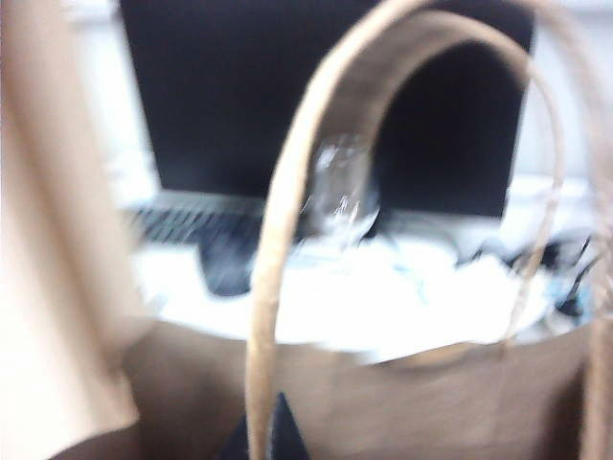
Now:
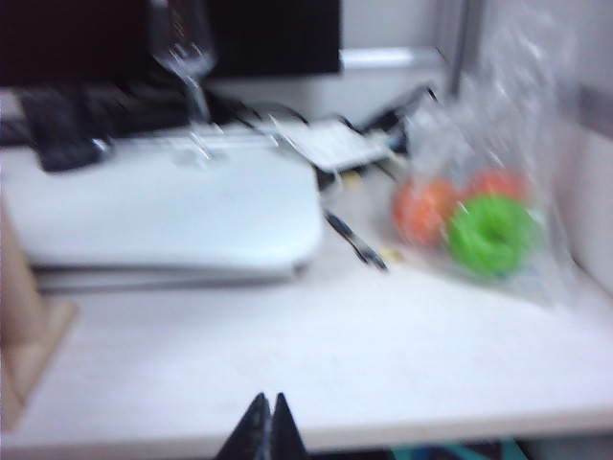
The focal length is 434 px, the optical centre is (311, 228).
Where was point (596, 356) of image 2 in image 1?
out of view
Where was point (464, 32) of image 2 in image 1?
out of view
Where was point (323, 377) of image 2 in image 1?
out of view
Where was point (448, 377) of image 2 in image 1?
out of view
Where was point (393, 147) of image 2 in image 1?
[559, 302]
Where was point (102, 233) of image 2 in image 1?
hidden
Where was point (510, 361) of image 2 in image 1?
out of view
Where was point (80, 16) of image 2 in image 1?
[248, 149]
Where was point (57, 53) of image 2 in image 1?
[224, 176]
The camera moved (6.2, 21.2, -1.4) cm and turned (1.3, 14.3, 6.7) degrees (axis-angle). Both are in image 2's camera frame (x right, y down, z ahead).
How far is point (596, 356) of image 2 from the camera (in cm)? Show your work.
In image 1: out of view, so can't triangulate
Depth by eye ≈ 32.5 cm
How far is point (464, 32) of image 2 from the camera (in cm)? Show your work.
In image 1: out of view, so can't triangulate
Depth by eye ≈ 65.3 cm
